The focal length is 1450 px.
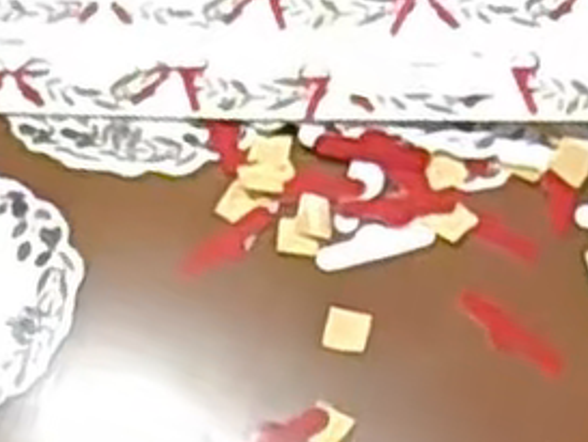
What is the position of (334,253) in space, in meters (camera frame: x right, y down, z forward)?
(0.010, 0.008, 0.353)

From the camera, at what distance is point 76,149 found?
0.368 m

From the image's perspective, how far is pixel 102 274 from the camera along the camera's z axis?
351mm

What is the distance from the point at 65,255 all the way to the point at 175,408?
49 mm

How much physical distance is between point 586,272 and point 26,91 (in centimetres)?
14.9

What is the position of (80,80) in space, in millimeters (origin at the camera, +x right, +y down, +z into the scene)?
(-55, -36, 376)

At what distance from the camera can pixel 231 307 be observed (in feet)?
1.135

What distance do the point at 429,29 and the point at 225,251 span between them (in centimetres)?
8.0

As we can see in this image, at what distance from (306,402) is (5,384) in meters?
0.070

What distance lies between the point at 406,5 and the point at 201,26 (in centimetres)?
5.4

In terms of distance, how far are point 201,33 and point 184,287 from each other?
0.240 feet

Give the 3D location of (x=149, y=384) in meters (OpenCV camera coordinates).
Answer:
(-0.033, 0.038, 0.337)

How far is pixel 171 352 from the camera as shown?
1.118 feet

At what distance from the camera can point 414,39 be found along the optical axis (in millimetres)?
373

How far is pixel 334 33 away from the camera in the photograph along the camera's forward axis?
0.378 meters

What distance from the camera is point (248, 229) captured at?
14.03 inches

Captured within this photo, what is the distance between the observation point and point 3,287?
0.348 metres

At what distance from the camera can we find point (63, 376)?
33.8 centimetres
